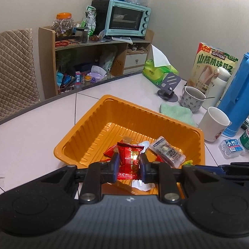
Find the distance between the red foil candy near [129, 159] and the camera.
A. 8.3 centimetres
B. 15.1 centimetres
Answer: B.
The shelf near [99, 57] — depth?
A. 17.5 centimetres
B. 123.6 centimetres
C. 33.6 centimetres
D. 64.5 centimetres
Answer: B.
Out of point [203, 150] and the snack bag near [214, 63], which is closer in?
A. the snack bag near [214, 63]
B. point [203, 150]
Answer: B.
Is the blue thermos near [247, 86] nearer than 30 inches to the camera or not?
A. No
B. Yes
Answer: B.
